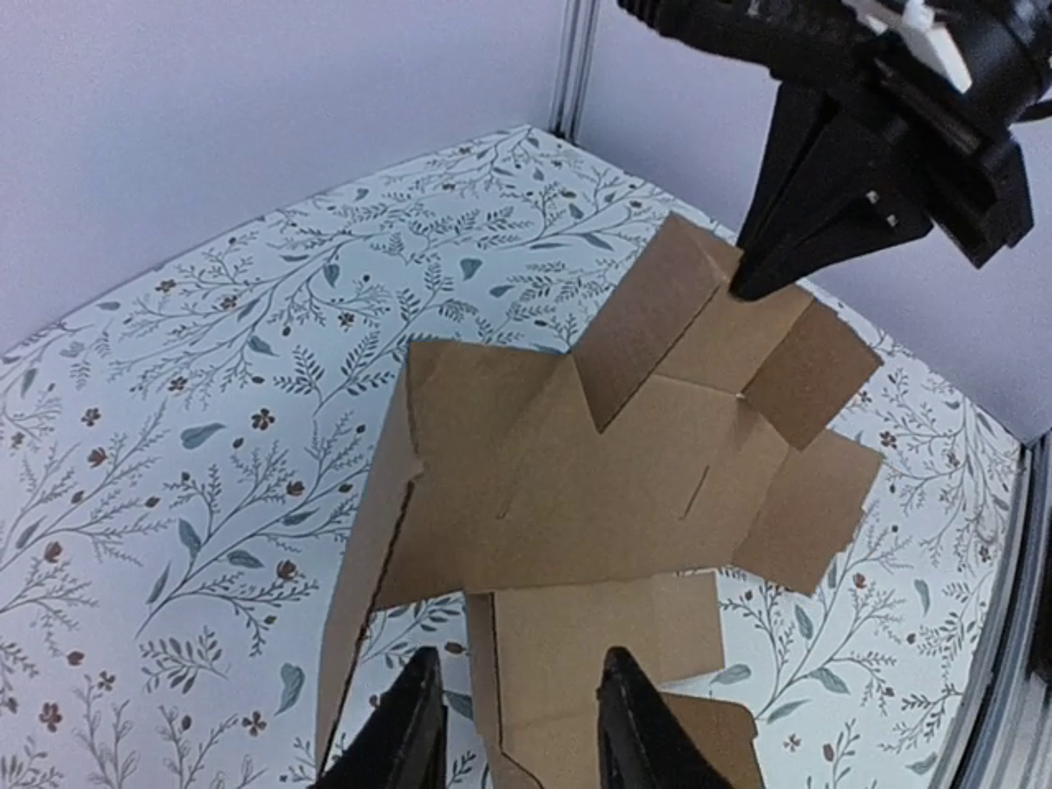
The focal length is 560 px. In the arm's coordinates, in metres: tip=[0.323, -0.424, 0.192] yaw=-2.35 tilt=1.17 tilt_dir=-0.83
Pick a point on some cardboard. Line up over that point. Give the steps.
Cardboard: at (546, 485)
Spot straight below the gripper: (476, 753)
Gap right in the picture ≈ 0.017 m
Gap up in the picture ≈ 0.085 m
Picture right, in the arm's axes = (cos(yaw), sin(yaw)) = (cos(-2.35), sin(-2.35)) = (-0.703, -0.711)
Picture up, in the arm's axes = (-sin(yaw), cos(yaw)) = (0.711, -0.703)
Move = gap right × picture right + gap up × picture up = 0.017 × (-0.703, -0.711) + 0.085 × (0.711, -0.703) = (0.048, -0.072) m
Target = tip + move = (0.323, -0.424) + (0.048, -0.072) = (0.371, -0.496) m
Distance to move = √(0.048² + (-0.072)²) = 0.087 m
Lined up to begin with (within 0.02 m)? 0.087 ≥ 0.02, so no
